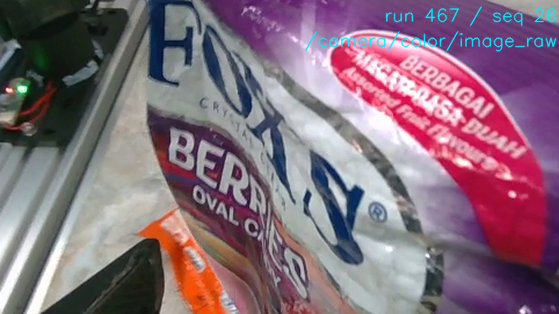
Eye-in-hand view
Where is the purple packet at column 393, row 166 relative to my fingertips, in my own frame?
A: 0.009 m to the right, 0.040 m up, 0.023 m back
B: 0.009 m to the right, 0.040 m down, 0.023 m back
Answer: A
